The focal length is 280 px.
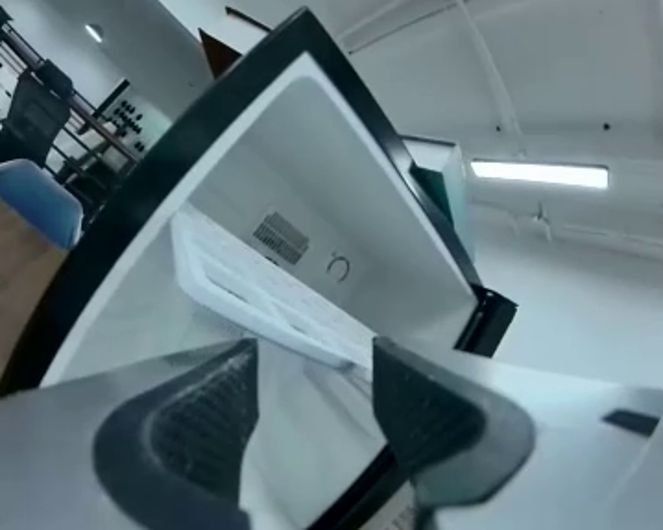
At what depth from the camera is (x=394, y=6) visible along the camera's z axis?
1760 millimetres

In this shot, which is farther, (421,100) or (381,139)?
(421,100)

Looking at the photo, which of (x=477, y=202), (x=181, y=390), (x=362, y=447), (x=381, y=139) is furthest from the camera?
(x=477, y=202)

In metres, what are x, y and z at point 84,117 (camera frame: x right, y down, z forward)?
(-2.295, -1.232, 1.765)

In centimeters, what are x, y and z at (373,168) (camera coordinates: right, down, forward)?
(3.4, -7.4, 20.5)

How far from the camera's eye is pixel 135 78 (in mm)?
2836

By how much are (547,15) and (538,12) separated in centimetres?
7.3

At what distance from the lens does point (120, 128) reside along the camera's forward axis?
342.0 cm

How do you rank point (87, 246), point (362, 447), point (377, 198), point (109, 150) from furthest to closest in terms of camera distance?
point (109, 150), point (362, 447), point (377, 198), point (87, 246)

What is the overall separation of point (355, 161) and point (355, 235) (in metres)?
0.21

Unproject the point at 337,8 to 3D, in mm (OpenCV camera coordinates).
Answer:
(87, -2677, 2145)

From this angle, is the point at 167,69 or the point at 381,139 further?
the point at 167,69

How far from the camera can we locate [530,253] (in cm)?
292.3

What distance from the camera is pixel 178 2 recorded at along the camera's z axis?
1.64 meters

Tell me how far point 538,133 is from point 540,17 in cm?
119.3

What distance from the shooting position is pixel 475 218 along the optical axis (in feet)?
11.68

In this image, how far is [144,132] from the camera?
11.824 feet

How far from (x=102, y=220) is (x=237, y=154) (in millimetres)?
245

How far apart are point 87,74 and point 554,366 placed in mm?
6913

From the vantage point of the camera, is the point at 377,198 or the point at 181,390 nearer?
the point at 181,390

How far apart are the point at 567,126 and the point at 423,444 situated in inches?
120.88

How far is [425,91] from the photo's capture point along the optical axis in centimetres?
255.3

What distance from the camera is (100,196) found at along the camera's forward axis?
2.12m
